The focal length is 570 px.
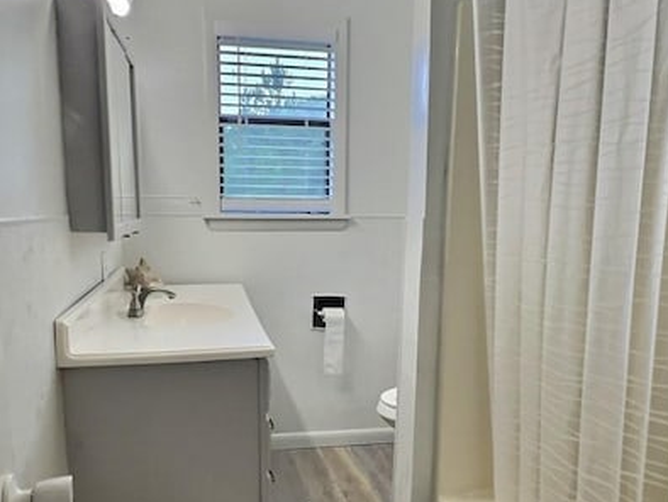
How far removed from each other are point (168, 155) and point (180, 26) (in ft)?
1.88

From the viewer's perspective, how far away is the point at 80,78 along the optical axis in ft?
5.19

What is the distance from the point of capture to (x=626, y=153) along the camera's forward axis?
1023mm

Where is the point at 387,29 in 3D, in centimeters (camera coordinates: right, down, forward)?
(26, -106, 289)

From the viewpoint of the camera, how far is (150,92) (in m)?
2.66

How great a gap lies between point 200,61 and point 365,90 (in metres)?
0.79

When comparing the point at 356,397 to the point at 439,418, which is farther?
the point at 356,397

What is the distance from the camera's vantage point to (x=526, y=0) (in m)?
1.32

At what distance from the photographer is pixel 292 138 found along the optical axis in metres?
2.87

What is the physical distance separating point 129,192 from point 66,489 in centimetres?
169

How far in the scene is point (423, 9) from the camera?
170cm

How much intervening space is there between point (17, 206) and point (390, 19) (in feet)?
7.29

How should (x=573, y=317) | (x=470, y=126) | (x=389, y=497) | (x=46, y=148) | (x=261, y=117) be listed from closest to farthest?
(x=573, y=317) < (x=46, y=148) < (x=470, y=126) < (x=389, y=497) < (x=261, y=117)

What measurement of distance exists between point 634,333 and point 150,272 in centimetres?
196

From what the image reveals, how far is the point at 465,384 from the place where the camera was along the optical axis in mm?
1682

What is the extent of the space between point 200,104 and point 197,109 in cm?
3

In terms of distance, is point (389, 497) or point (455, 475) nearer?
point (455, 475)

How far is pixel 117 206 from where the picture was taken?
178 cm

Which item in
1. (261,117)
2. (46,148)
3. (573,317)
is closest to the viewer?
(573,317)

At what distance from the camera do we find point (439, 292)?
1.69 metres

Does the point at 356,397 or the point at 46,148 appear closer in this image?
the point at 46,148

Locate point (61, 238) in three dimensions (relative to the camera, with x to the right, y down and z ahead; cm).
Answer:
(-70, -3, 147)

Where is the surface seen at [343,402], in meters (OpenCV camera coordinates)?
(0.05, 0.81, 2.97)
